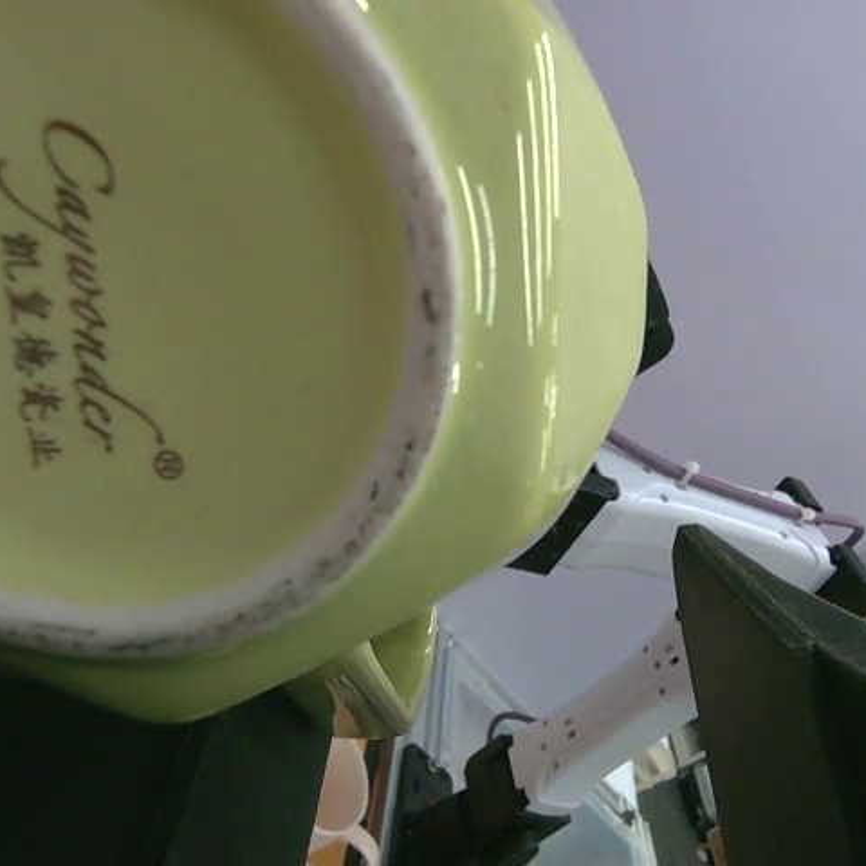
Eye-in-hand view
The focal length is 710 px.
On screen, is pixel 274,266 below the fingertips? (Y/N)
N.
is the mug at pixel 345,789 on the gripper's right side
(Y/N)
N.
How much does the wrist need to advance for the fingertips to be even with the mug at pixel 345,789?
40mm.
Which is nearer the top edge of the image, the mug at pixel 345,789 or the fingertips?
The fingertips.
